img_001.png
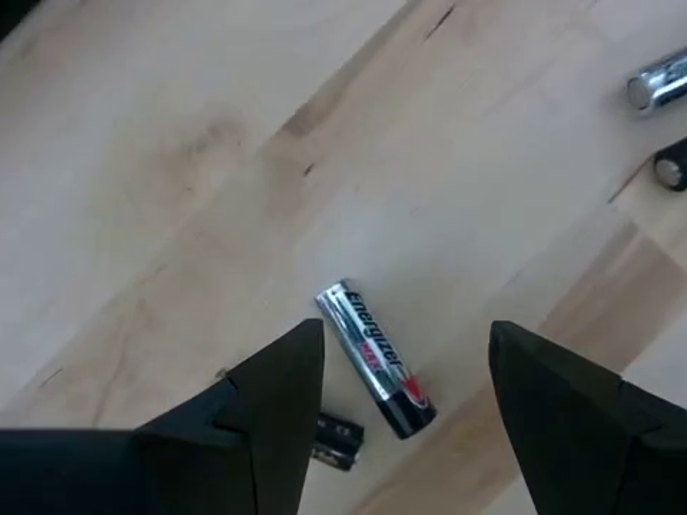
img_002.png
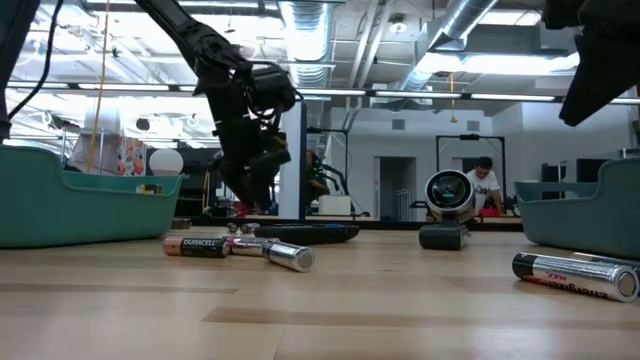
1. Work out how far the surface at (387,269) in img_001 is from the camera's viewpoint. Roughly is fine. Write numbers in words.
Fifteen centimetres
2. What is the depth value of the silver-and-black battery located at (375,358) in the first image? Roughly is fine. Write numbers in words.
Fourteen centimetres
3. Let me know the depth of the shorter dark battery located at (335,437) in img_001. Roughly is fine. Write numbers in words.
Fourteen centimetres
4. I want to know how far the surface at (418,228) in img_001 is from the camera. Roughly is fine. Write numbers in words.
Fifteen centimetres
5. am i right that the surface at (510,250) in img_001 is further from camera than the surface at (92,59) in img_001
No
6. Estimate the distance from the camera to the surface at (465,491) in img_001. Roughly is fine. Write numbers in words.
Fourteen centimetres
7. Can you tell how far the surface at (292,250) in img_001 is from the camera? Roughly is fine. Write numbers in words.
Fifteen centimetres
